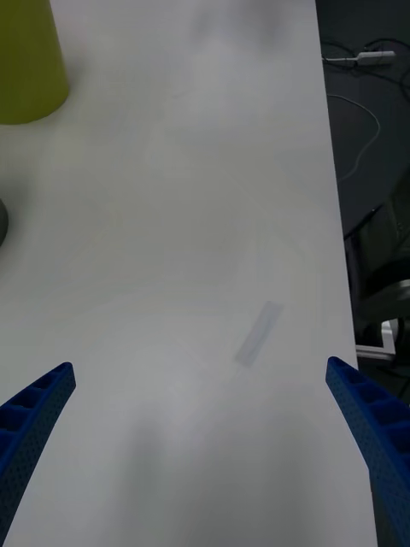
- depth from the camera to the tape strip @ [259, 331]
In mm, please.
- 374 mm
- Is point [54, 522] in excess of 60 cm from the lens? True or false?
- false
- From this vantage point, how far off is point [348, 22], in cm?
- 185.9 cm
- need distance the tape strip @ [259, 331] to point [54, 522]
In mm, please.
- 259 mm
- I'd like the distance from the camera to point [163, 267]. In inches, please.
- 15.9 in
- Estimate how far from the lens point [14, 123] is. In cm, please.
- 49.9 cm
